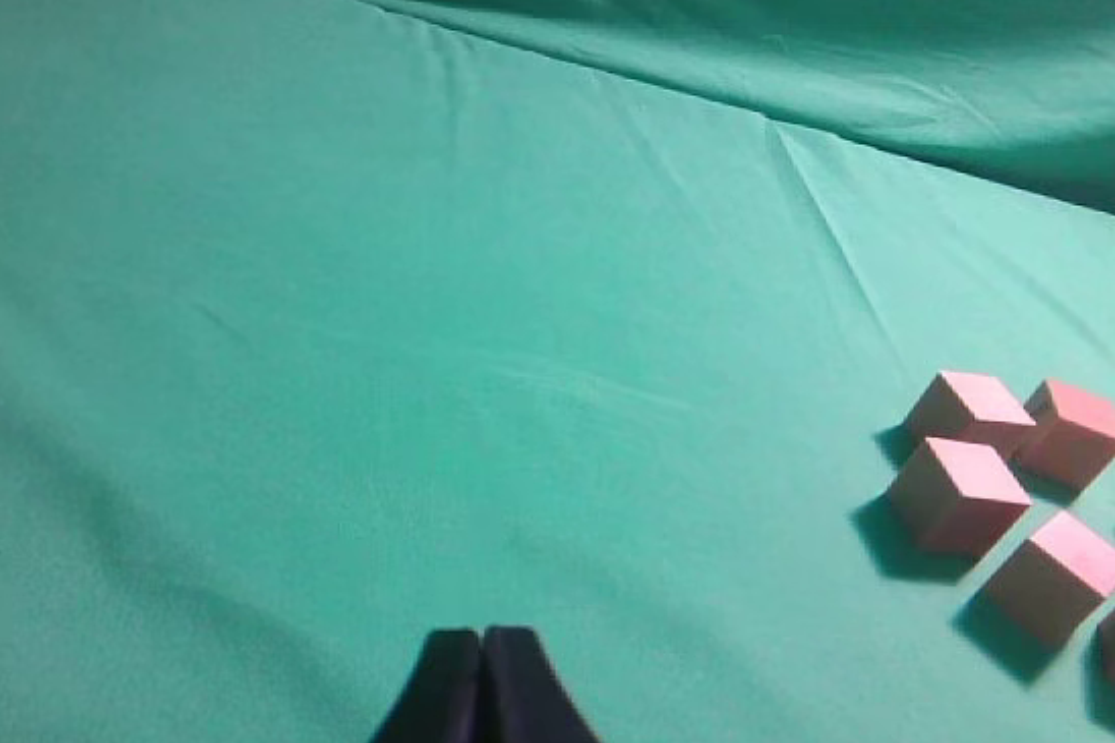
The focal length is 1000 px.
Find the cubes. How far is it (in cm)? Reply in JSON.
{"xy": [957, 491], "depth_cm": 33.2}
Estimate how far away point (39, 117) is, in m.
0.42
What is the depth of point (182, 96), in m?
0.46
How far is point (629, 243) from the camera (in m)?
0.46
